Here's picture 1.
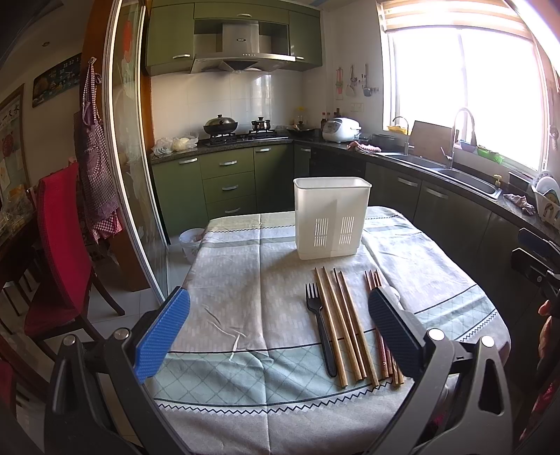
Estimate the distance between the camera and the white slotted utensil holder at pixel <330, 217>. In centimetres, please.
39.6 cm

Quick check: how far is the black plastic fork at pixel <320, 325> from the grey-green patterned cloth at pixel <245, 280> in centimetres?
16.8 cm

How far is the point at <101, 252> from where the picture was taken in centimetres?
146.1 cm

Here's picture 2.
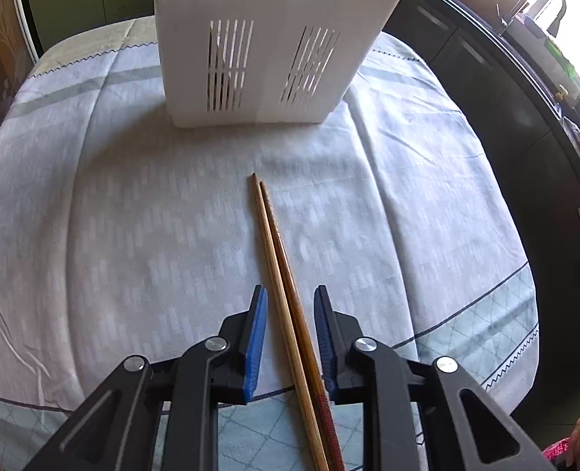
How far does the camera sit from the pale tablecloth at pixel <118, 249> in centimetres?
14.6 cm

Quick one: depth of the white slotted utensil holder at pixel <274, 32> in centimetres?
11.9 cm

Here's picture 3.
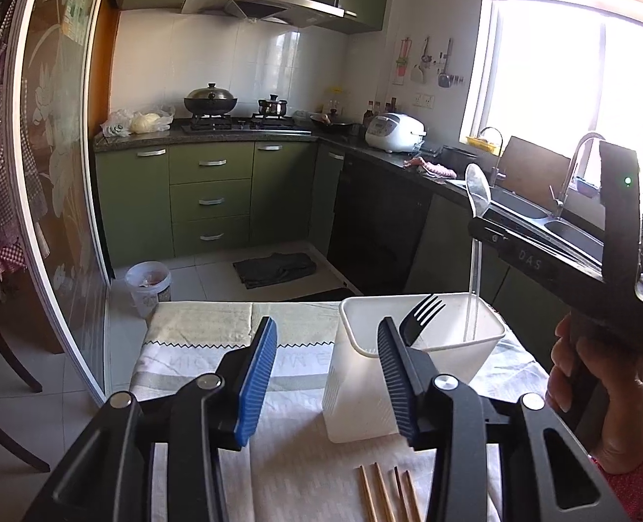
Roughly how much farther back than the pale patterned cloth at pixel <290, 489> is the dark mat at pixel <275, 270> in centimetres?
159.0 cm

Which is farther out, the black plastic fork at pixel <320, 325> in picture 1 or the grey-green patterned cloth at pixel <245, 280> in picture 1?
the grey-green patterned cloth

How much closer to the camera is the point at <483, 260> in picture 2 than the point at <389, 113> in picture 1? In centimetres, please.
128.1 cm

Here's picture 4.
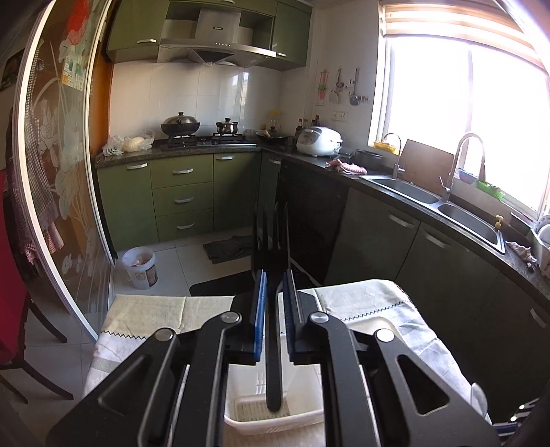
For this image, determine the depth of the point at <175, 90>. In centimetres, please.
145.7 cm

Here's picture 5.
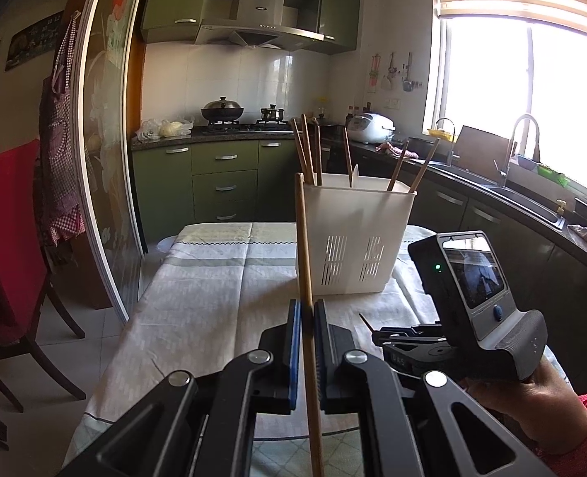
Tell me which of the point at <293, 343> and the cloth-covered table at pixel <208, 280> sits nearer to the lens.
the point at <293, 343>

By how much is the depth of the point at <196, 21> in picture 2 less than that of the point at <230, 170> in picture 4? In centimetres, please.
145.6 cm

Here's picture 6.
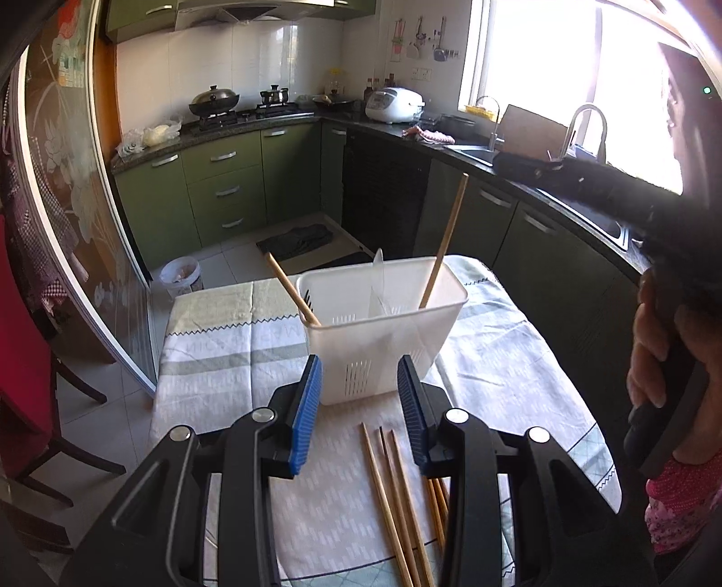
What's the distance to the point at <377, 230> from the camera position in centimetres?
148.7 cm

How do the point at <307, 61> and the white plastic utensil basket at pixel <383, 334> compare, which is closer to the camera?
the white plastic utensil basket at pixel <383, 334>

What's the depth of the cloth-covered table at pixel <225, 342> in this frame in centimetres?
36.2 cm

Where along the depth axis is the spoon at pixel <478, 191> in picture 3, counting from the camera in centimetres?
25.0 cm

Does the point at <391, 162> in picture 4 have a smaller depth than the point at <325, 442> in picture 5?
no

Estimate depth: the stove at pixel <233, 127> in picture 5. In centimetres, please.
175.9 cm

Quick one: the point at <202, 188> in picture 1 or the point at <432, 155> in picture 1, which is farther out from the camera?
the point at <202, 188> in picture 1

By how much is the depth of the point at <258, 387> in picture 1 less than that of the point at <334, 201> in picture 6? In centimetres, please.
151.6 cm

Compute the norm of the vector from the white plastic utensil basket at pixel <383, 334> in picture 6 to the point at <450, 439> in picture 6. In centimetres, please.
14.9 cm

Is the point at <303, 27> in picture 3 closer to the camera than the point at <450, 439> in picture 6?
no

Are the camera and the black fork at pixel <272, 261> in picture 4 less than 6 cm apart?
no

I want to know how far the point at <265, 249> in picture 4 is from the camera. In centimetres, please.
12.6 cm

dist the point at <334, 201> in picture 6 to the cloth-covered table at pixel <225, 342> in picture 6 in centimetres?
152.8 cm

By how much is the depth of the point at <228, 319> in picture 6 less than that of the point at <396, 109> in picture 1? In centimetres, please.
106.0 cm

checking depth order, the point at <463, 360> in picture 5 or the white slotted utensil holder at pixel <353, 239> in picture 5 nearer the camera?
the point at <463, 360> in picture 5

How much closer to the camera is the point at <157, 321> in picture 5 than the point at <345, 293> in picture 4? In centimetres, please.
11.1 cm

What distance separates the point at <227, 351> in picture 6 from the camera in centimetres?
35.2 cm

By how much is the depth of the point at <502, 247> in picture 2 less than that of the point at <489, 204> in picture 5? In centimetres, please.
49.9 cm

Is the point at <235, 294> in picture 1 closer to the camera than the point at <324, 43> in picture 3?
yes

